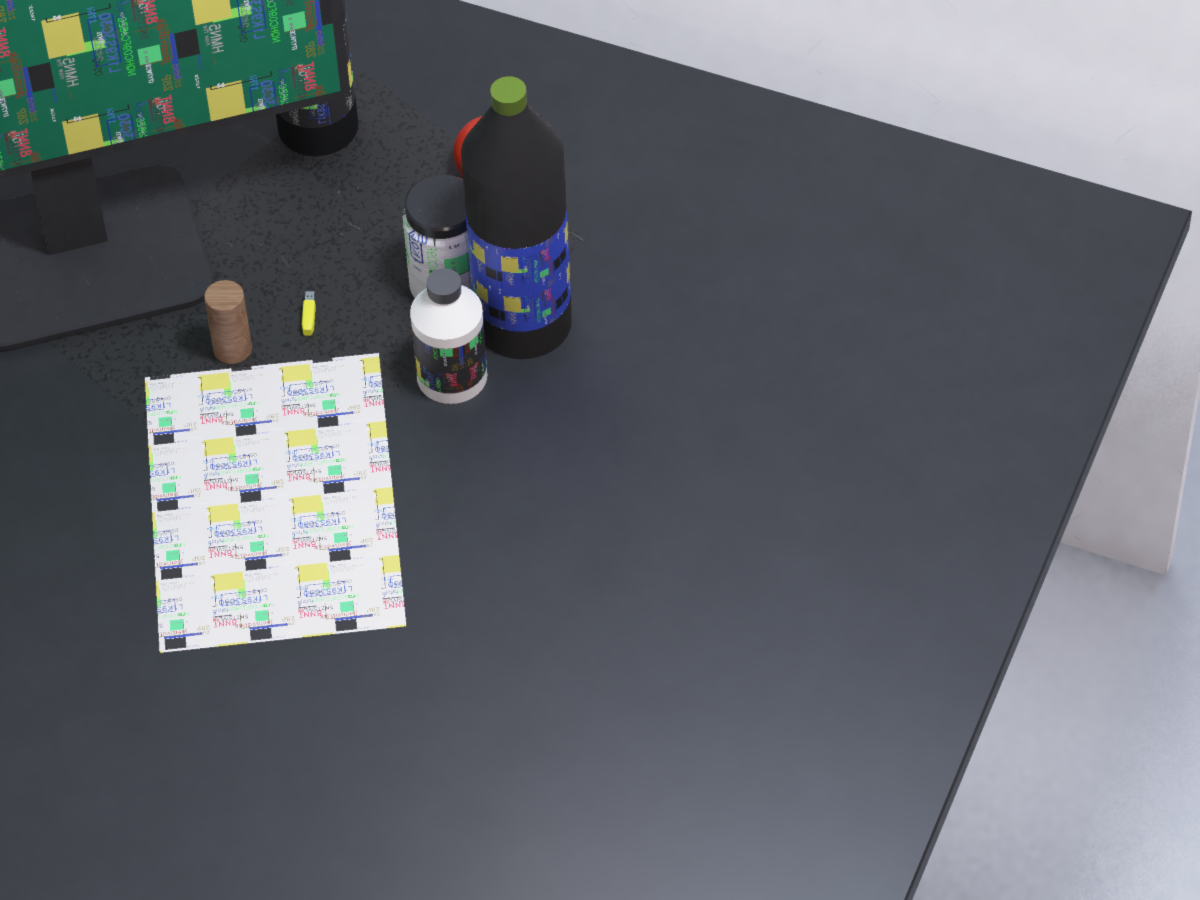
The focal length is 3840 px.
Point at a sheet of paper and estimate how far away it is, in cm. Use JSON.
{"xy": [272, 503], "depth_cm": 335.1}
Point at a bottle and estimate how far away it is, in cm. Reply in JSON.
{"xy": [448, 339], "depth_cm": 333.7}
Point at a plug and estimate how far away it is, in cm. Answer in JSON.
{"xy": [308, 313], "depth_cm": 346.0}
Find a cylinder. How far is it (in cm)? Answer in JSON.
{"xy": [228, 321], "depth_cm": 339.5}
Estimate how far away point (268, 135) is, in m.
3.605
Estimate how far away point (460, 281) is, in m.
3.323
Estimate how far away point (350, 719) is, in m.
3.217
